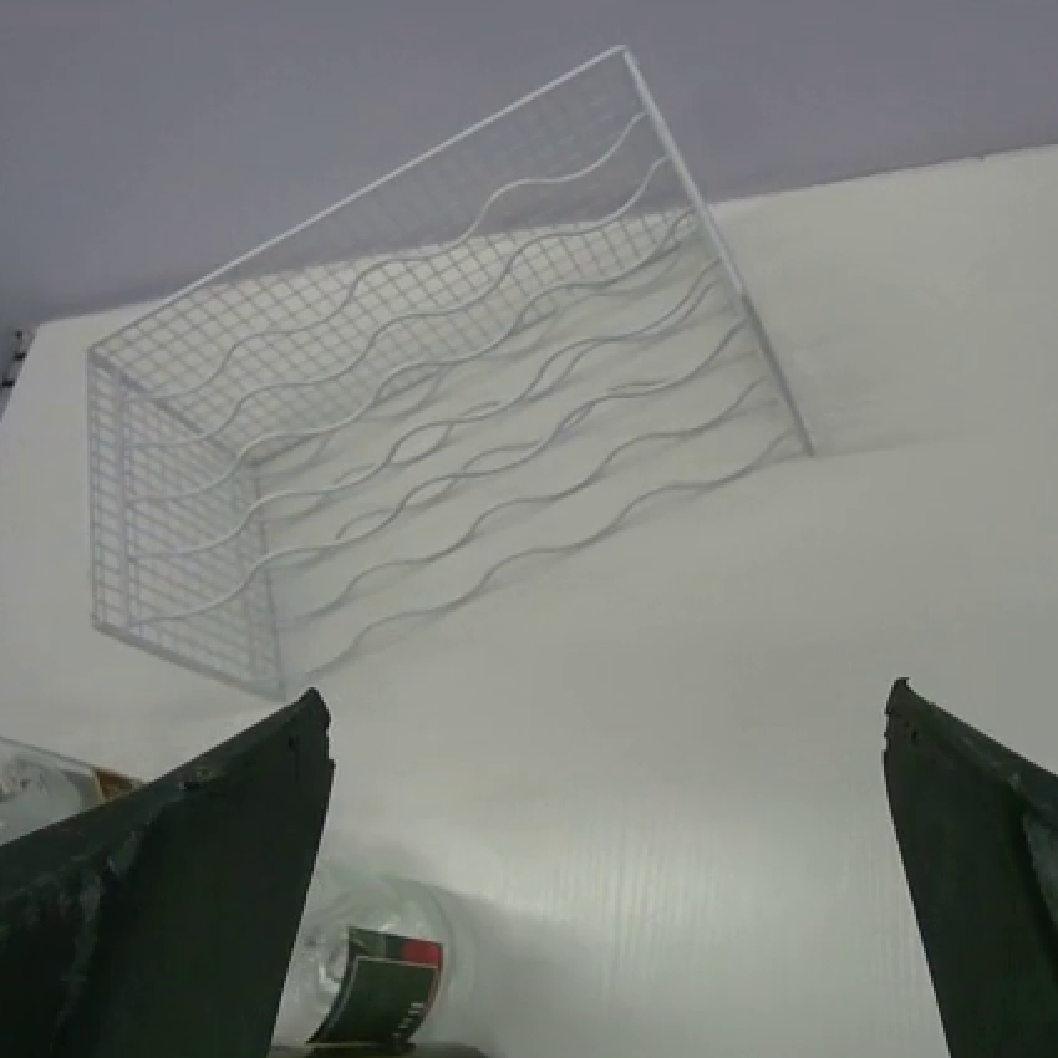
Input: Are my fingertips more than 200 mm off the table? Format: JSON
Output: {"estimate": true}
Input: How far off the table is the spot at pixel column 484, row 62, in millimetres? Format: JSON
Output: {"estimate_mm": 132}
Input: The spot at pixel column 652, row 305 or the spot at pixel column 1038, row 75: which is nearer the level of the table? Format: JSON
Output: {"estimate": "spot at pixel column 652, row 305"}
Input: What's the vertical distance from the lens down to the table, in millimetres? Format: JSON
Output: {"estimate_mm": 486}
